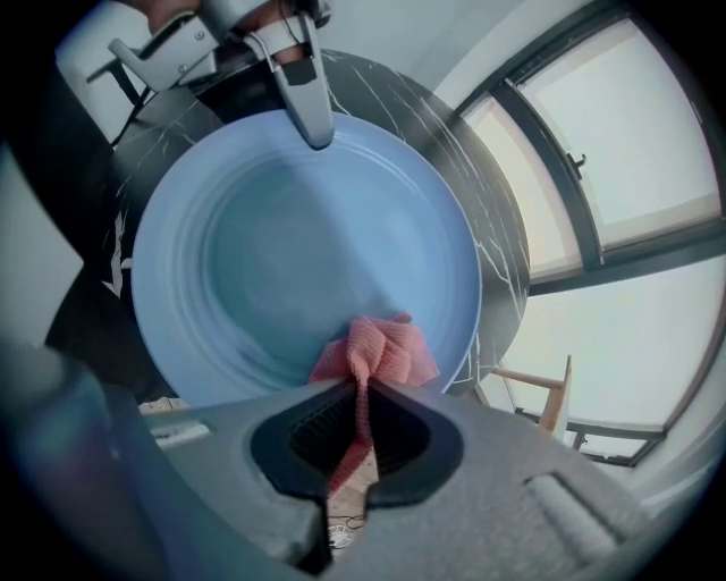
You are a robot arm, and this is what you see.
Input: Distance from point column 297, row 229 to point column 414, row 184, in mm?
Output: 119 mm
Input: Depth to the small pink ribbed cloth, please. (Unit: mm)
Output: 109 mm
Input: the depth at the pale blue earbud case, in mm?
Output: No pale blue earbud case in view
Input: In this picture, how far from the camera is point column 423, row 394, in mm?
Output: 80 mm
